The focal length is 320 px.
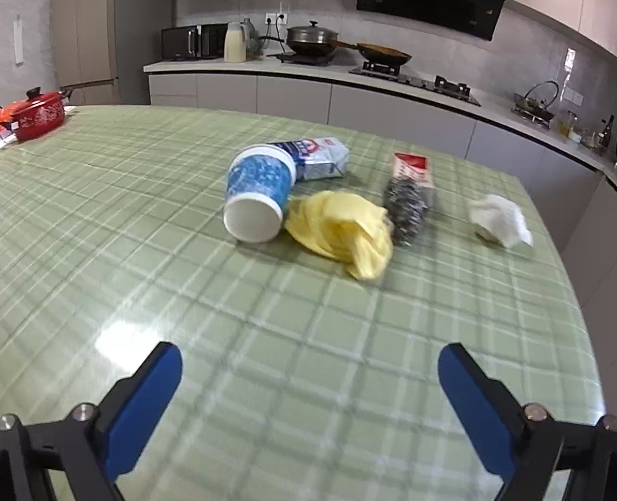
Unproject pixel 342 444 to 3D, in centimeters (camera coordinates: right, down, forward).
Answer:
(2.0, 11.2, 15.9)

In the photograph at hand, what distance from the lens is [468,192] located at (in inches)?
16.40

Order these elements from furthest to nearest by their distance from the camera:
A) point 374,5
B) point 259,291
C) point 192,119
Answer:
point 374,5 > point 192,119 > point 259,291

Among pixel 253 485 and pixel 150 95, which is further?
pixel 150 95

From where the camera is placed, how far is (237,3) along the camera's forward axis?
171.9 cm

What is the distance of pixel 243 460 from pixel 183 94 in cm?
208.6

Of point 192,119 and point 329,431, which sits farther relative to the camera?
point 192,119

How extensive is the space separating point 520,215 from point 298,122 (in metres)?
0.424

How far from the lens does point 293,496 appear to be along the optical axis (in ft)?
0.434

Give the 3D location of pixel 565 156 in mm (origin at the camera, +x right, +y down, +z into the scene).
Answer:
(1373, -508, 1219)

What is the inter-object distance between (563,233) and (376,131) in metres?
1.296

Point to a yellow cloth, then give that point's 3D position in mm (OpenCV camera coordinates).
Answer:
[342, 232], at (28, -15, 259)

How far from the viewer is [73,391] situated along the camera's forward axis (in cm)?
15.5

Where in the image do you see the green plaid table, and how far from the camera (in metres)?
(119, 234), 0.283 metres

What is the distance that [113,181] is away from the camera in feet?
1.203

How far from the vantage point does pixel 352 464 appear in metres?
0.149

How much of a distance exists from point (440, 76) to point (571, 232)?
1.272m

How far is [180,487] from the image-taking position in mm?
127

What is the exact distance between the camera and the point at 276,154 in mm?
304
